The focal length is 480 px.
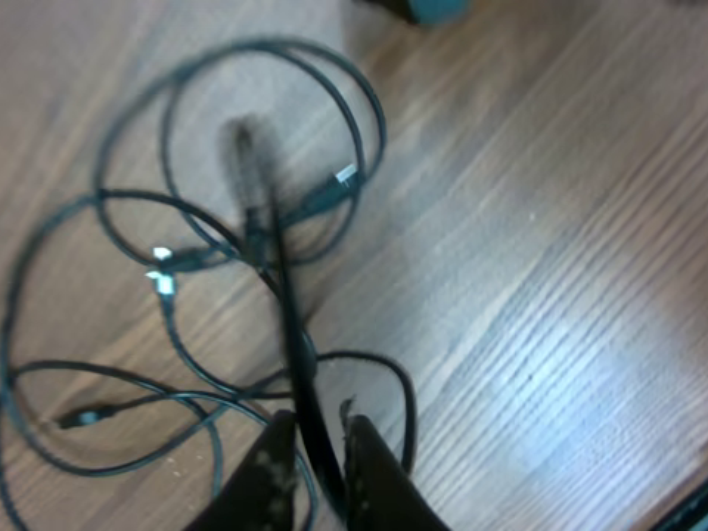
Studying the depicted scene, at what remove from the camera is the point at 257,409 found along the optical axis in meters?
0.317

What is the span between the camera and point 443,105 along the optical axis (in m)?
0.293

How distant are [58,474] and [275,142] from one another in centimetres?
26.8

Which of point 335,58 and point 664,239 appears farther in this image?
point 664,239

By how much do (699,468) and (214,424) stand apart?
34.3 centimetres

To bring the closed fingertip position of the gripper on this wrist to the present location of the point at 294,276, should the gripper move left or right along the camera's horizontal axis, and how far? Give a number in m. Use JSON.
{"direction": "left", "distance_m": 0.032}

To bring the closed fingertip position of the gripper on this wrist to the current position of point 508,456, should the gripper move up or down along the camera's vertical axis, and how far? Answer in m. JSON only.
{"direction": "down", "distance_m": 0.099}

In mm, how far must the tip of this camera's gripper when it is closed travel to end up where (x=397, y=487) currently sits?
33

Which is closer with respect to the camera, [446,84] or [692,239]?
[446,84]

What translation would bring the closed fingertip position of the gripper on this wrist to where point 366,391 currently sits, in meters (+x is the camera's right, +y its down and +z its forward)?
(0.014, 0.050, 0.226)

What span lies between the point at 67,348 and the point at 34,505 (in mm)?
119

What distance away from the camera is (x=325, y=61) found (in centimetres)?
28.3

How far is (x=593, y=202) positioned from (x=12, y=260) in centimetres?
36.9

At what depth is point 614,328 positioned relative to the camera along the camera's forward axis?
1.074 feet

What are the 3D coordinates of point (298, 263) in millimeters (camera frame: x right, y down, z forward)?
(-35, -1, 303)

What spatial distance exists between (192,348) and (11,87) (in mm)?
191

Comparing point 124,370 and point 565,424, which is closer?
point 124,370

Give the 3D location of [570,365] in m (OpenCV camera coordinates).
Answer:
(0.145, 0.067, 0.329)

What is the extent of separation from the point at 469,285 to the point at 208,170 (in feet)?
0.590

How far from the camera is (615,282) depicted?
322mm

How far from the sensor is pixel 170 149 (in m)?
0.285

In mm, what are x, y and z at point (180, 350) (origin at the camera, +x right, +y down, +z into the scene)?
(-113, 55, 305)

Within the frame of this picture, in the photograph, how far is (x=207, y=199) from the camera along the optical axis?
29.1 centimetres

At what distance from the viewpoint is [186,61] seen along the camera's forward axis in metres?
0.277

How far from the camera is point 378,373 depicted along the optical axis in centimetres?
32.0
